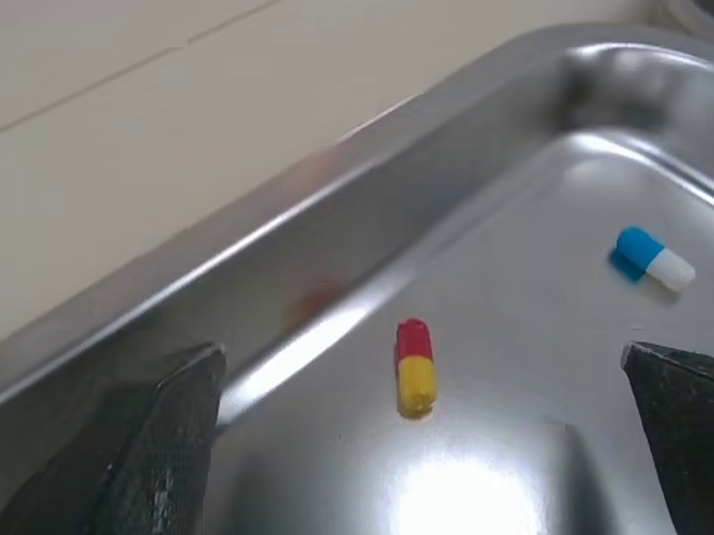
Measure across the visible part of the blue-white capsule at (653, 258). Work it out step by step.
Actual size ≈ 2.0 cm
Endpoints: (621, 234), (689, 284)
Size in pixels = √((689 - 621)² + (284 - 234)²) = 84 px
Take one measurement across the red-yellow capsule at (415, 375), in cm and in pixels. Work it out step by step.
Actual size ≈ 2.2 cm
Endpoints: (413, 318), (418, 416)
Size in pixels = √((418 - 413)² + (416 - 318)²) = 98 px
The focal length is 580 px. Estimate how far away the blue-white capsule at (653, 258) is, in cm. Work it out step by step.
Depth = focal length · actual size / size in pixels = 580 · 2.0 / 84 = 13.8 cm
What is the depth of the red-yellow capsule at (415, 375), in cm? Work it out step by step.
Depth = focal length · actual size / size in pixels = 580 · 2.2 / 98 = 13.0 cm
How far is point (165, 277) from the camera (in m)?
0.118
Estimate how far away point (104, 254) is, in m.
0.143
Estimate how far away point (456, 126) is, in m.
0.153
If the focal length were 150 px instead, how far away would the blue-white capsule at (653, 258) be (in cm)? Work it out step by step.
Depth = focal length · actual size / size in pixels = 150 · 2.0 / 84 = 3.6 cm
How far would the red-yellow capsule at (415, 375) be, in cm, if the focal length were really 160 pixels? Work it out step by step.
Depth = focal length · actual size / size in pixels = 160 · 2.2 / 98 = 3.6 cm
